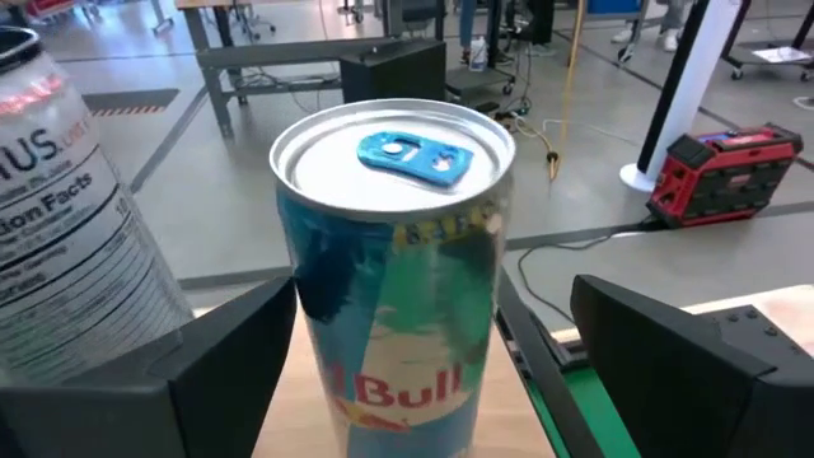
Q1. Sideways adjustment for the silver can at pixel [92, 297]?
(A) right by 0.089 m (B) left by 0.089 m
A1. (B) left by 0.089 m

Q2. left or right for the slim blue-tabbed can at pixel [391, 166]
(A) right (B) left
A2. (B) left

